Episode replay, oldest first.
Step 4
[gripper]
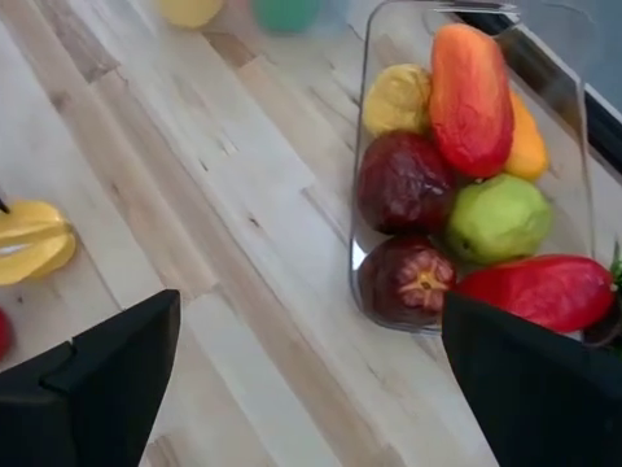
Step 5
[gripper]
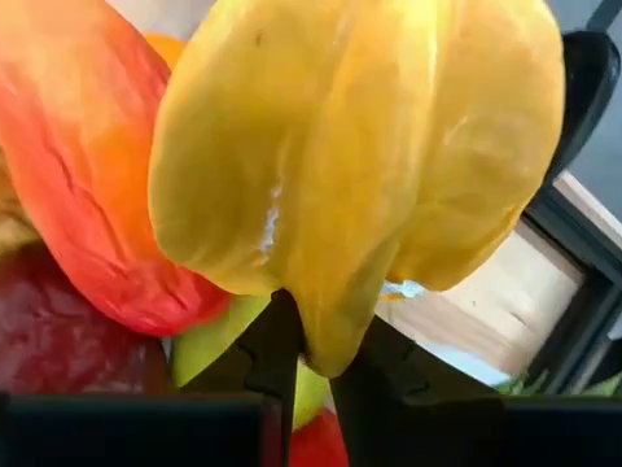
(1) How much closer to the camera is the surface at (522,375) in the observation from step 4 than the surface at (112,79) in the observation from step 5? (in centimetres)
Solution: 2.6
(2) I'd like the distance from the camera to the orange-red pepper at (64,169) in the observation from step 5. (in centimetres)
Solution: 10.5
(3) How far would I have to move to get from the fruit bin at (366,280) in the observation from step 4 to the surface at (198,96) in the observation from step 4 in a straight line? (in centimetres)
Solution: 25.7
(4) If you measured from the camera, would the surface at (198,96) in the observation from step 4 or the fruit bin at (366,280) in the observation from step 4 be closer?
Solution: fruit bin at (366,280) in the observation from step 4
